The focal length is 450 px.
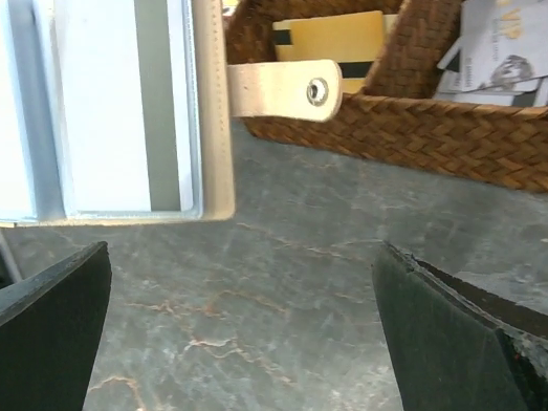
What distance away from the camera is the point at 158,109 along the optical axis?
0.571 feet

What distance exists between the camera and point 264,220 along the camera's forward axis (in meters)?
0.36

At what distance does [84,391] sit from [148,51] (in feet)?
0.39

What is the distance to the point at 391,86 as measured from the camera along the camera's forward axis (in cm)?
28.5

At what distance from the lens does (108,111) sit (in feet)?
0.57

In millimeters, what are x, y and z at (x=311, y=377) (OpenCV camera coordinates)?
(23, 107, 284)

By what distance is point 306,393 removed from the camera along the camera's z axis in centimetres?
28.2

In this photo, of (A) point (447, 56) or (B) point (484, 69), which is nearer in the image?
(B) point (484, 69)

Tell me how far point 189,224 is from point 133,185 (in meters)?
0.22

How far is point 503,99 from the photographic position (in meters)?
0.29

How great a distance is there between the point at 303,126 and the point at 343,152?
37 millimetres

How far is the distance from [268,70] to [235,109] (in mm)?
21

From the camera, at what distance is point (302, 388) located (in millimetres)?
284

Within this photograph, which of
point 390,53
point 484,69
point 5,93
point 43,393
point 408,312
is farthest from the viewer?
point 484,69

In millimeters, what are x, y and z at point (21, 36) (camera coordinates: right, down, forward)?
(-97, -65, 167)

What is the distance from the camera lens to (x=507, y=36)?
1.000 ft

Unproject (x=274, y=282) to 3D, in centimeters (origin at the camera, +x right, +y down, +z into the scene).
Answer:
(0.0, 5.5, 32.9)

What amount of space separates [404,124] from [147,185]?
154 mm

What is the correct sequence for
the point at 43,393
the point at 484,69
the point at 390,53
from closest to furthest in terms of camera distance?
the point at 43,393 → the point at 390,53 → the point at 484,69

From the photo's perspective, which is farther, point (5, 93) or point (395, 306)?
point (5, 93)

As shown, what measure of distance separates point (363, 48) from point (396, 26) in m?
0.07

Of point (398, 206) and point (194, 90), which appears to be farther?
point (398, 206)

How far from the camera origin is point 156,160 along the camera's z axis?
0.586 feet
